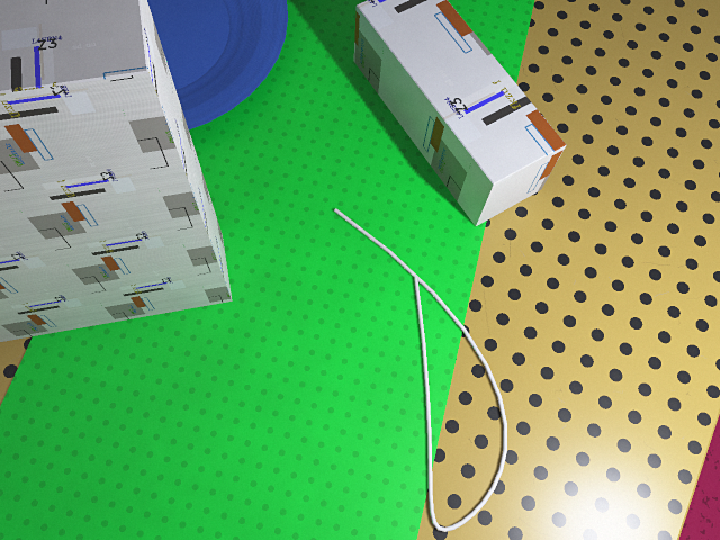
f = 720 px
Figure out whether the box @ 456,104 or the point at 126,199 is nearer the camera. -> the point at 126,199
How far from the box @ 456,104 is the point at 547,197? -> ~4.8 inches
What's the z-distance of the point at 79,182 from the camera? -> ~14.6 inches
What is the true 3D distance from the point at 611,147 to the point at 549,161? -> ~4.3 inches
